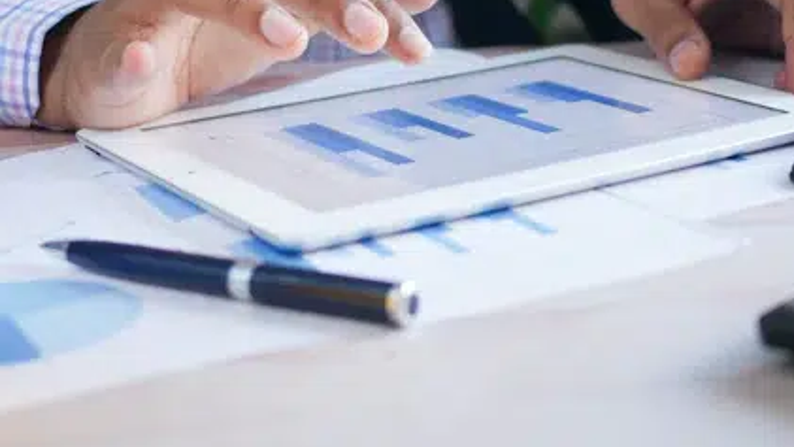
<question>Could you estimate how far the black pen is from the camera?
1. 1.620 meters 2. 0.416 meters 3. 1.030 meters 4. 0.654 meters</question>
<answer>4</answer>
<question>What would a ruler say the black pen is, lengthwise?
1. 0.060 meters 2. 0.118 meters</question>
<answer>2</answer>
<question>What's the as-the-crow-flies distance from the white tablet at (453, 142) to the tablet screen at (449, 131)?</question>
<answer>0.017 meters</answer>
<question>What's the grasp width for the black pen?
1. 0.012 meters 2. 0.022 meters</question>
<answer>1</answer>
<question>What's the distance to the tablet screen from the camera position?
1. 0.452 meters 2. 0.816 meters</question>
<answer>2</answer>
